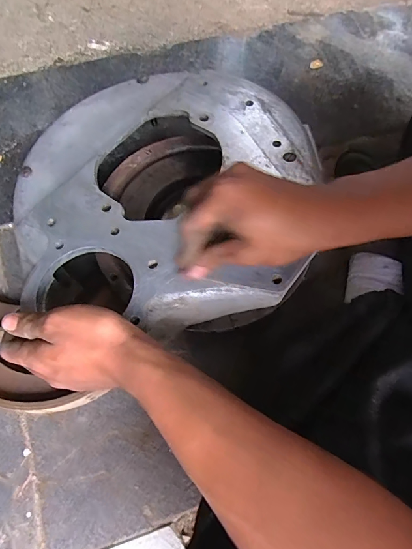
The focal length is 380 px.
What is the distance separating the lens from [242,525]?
0.21 metres

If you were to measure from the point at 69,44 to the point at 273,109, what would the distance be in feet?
1.41

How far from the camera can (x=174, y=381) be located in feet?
0.84

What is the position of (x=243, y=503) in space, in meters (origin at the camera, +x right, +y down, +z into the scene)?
(0.021, 0.127, 0.209)

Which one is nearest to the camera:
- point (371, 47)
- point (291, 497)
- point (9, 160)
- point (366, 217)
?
point (291, 497)

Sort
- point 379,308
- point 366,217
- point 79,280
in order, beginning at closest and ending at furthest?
point 366,217, point 379,308, point 79,280

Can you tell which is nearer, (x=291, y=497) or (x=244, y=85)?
(x=291, y=497)

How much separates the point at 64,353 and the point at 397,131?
600 mm

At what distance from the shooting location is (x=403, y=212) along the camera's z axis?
0.28 meters

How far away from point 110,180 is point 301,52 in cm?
44.5

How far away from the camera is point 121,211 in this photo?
403 millimetres

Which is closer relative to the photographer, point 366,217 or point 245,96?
point 366,217

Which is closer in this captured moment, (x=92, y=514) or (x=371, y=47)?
(x=92, y=514)

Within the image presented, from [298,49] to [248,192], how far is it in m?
0.53

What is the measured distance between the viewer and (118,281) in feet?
1.41

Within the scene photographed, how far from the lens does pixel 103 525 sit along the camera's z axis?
39.5 cm

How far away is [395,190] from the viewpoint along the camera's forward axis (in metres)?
0.28

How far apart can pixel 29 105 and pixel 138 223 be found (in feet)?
1.19

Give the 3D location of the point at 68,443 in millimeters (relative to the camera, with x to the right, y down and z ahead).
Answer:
(-155, 190, 424)

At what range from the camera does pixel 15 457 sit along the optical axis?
0.42 meters

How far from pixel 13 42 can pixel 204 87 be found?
410 mm

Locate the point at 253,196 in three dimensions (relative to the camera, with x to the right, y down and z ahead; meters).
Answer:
(0.037, -0.060, 0.289)

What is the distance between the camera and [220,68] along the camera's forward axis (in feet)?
2.14
